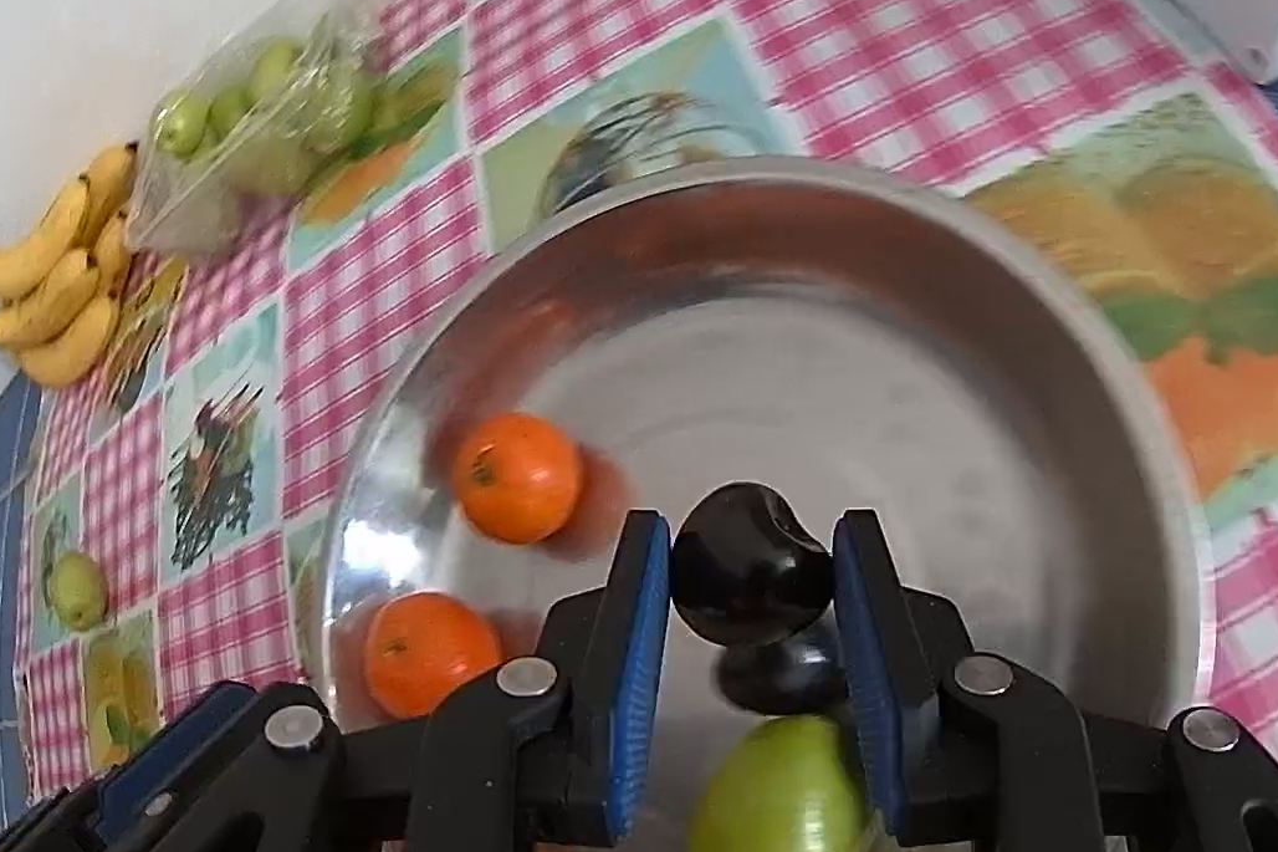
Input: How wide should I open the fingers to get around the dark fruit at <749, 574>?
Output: 0.025 m.
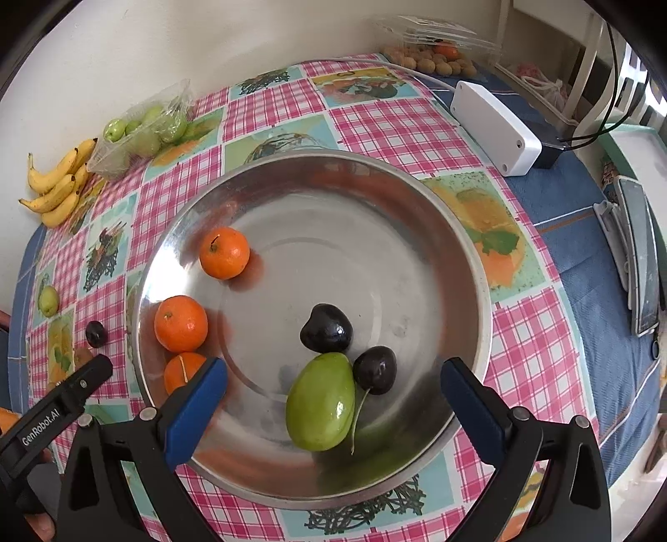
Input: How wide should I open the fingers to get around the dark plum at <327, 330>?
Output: 0.027 m.
